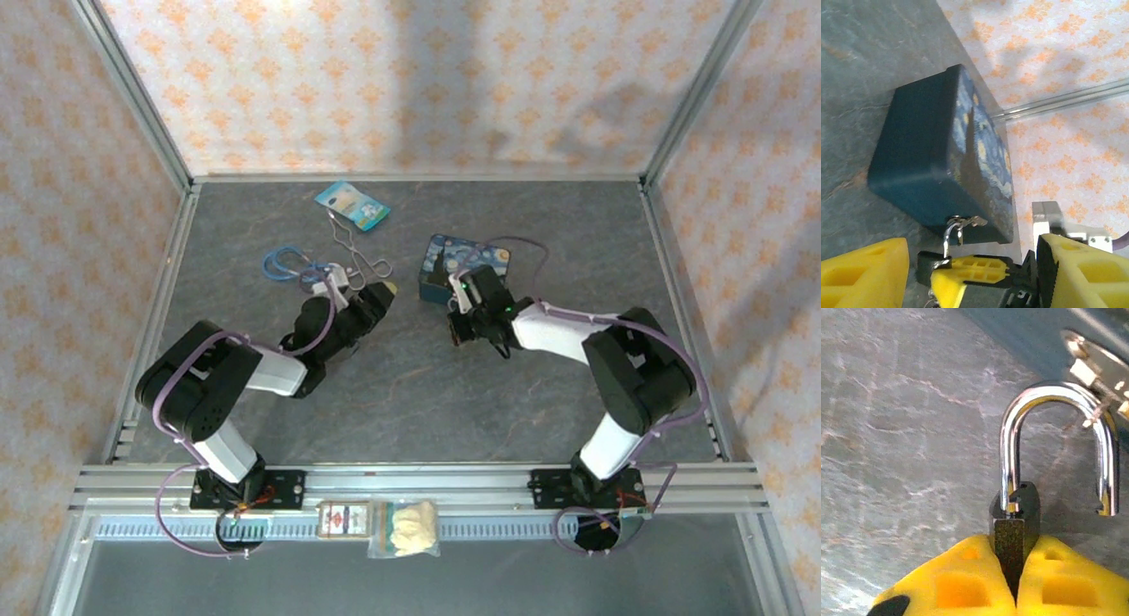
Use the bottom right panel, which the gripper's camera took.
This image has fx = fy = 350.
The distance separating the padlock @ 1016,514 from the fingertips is 17 millimetres.
